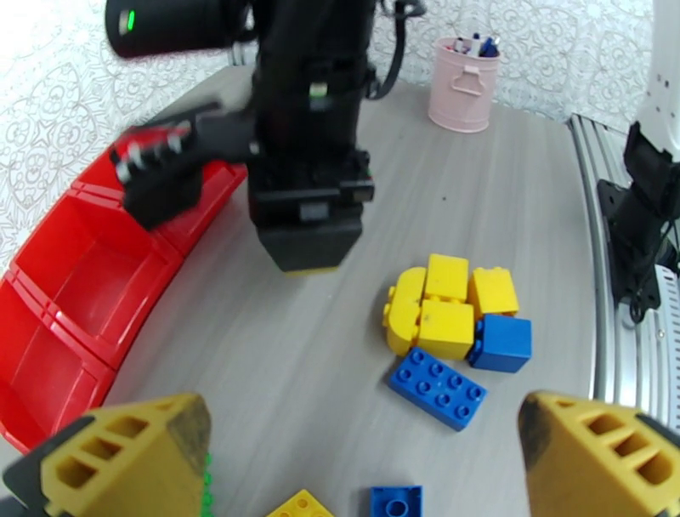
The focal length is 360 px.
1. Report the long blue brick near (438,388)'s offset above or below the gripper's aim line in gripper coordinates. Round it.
down by 10cm
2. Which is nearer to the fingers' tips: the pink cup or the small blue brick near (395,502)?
the small blue brick
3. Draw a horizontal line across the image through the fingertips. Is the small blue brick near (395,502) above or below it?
below
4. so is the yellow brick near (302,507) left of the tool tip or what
yes
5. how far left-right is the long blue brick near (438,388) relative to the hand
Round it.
right by 5cm
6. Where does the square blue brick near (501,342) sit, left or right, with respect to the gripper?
right
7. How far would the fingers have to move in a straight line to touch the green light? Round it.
approx. 17cm
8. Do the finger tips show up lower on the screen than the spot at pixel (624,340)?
yes
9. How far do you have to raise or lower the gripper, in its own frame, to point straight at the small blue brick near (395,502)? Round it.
down by 14cm
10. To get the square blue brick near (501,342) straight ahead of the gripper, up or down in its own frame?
down
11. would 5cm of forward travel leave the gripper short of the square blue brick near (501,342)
yes
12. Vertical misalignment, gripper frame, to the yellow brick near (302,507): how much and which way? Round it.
down by 14cm
